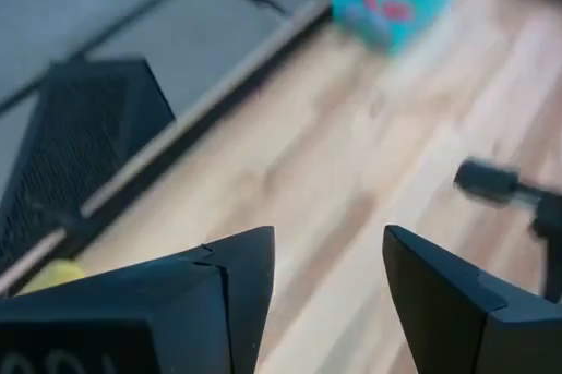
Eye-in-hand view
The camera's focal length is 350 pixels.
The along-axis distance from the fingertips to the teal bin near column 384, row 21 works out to 0.42m.
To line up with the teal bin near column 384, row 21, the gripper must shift right.
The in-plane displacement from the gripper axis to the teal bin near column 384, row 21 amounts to 0.11m to the right and 0.10m up.
